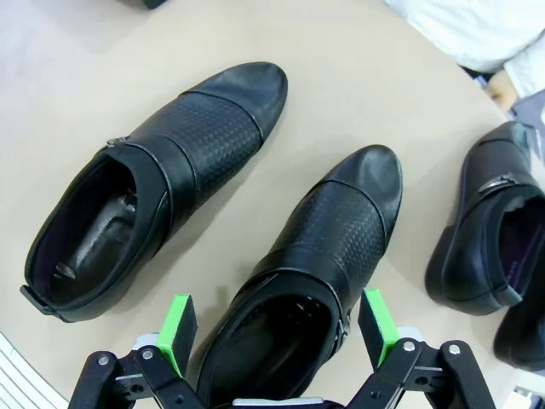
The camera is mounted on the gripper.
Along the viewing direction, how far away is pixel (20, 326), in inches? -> 8.4 inches
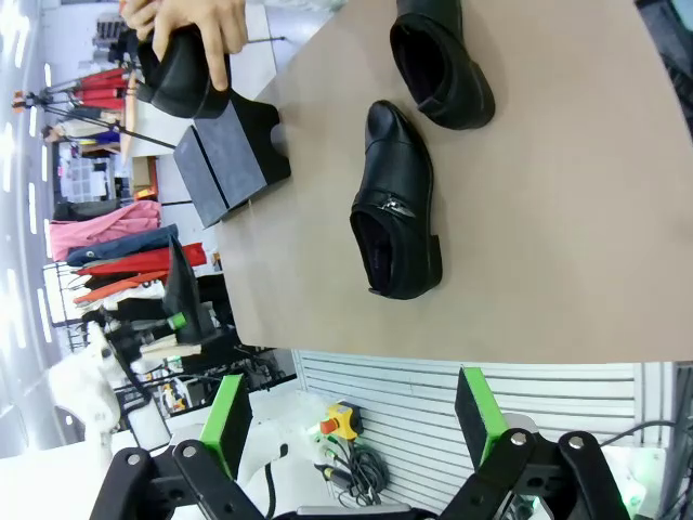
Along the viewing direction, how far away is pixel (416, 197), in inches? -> 19.1 inches
